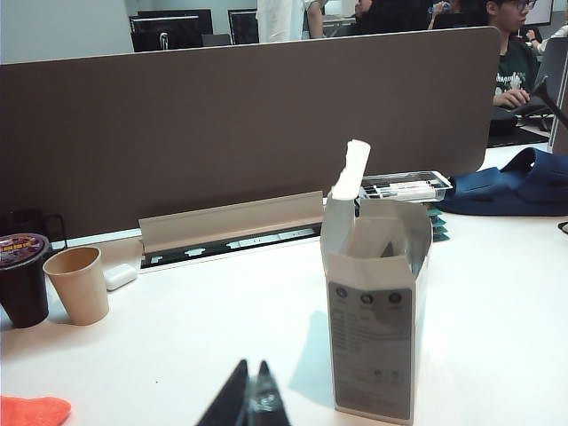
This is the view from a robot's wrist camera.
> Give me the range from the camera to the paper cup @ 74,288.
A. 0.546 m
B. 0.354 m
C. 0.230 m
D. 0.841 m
A
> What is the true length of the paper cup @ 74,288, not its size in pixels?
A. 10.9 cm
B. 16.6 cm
A
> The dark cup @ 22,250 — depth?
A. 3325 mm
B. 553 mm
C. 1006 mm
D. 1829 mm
B
